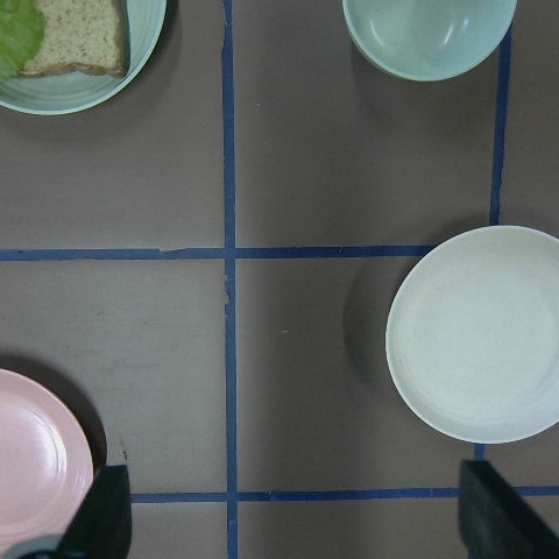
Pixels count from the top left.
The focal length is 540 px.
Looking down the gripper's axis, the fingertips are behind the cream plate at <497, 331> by 34.6 centimetres.
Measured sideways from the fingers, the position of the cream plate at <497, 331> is 21.8 centimetres right.
